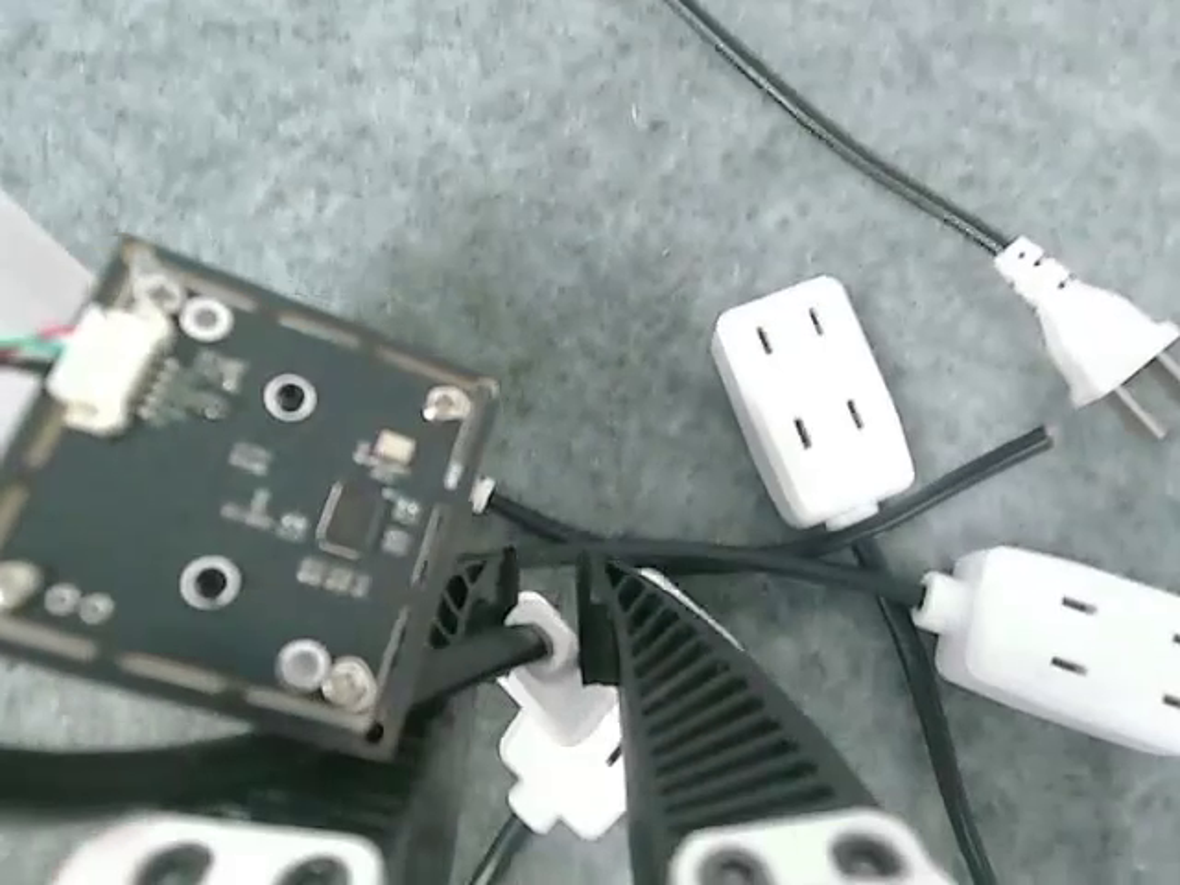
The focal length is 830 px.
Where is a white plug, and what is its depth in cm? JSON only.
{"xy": [801, 377], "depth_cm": 18.1}
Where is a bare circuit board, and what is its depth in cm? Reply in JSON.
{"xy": [240, 471], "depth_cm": 8.5}
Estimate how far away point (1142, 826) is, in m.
0.17
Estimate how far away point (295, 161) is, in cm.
22.6
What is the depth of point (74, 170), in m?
0.23
